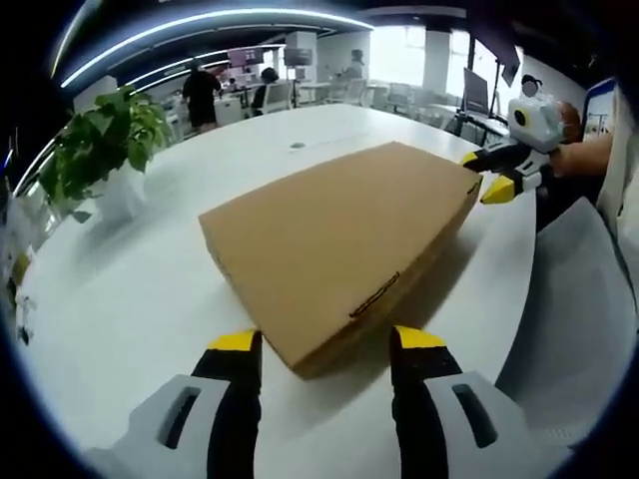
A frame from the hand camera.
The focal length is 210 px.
The closed shoe box near (338, 239) has a depth from the camera of 14.0 cm.
Pixel (213, 360) appears at a camera distance of 6.2 cm.
The distance separating the closed shoe box near (338, 239) and pixel (246, 149) is roughly 53.5 cm.
Relative to the camera, pixel (246, 149) is deeper than pixel (426, 370) by 47.4 cm.
Relative to the camera, pixel (258, 169) sits at a depth of 43.5 cm.
Of the pair pixel (443, 125) and pixel (211, 285), the one farther out is pixel (443, 125).
Looking through the camera, pixel (425, 146) is about 57.5 cm away.
